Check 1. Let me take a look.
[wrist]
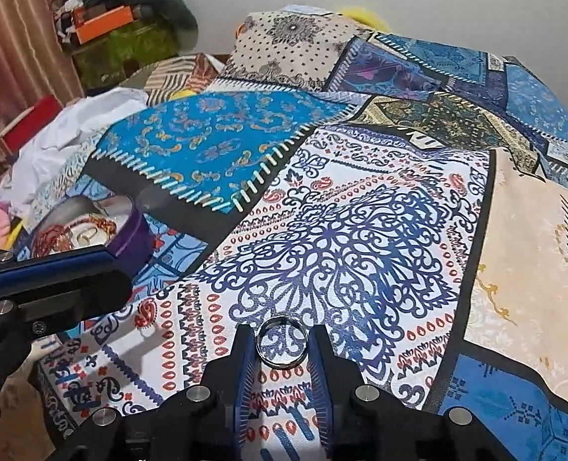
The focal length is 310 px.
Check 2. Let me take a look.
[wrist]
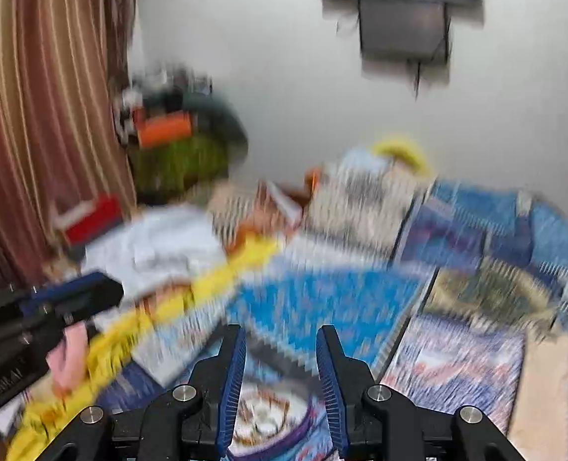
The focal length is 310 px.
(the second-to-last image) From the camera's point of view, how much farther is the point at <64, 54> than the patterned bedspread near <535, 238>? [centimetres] 100.5
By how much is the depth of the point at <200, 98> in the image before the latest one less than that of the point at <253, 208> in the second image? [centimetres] 76.9
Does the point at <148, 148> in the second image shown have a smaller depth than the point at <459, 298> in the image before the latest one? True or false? false
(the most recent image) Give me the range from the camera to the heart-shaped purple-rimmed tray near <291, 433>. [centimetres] 23.4
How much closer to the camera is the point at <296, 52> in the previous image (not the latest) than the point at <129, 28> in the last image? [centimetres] 111.7
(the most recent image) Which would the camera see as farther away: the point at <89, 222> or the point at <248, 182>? point at <248, 182>
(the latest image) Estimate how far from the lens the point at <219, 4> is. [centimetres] 141.8
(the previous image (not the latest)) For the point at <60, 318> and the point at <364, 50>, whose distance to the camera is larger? point at <364, 50>
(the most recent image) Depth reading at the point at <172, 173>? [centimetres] 154.4
